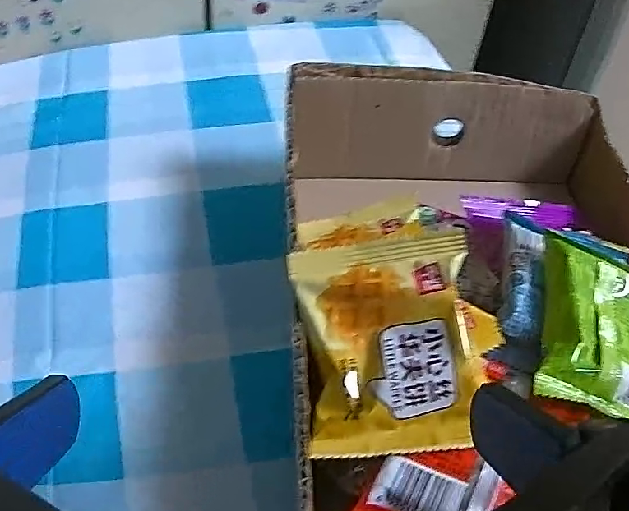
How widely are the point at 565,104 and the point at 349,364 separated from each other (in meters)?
0.220

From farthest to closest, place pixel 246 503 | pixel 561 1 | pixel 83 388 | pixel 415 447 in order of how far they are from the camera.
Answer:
pixel 561 1, pixel 83 388, pixel 246 503, pixel 415 447

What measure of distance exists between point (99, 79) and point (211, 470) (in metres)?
0.299

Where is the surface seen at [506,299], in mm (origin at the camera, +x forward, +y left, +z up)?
(250, -81, -19)

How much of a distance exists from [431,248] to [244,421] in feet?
0.393

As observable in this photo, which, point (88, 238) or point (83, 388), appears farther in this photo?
point (88, 238)

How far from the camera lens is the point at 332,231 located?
31.8 centimetres

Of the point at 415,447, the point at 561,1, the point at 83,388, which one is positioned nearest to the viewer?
the point at 415,447

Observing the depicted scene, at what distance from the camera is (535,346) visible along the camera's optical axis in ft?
0.779

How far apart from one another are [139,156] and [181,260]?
0.088m

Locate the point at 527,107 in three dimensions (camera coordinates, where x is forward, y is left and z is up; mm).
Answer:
(336, -125, 86)

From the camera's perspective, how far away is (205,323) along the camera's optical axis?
0.307m

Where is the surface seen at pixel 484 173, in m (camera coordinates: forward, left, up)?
(0.369, -0.106, 0.050)

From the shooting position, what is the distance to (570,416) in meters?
0.209

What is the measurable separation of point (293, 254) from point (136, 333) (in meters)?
0.107

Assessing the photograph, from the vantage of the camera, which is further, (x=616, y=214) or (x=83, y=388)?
(x=616, y=214)

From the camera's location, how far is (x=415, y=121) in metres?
0.338

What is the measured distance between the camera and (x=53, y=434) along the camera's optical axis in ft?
0.399

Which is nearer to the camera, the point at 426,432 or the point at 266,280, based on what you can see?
the point at 426,432

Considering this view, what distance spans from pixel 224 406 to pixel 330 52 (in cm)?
29.7

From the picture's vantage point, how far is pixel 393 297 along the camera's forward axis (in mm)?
223

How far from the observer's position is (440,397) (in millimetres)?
207

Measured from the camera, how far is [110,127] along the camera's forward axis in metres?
0.388
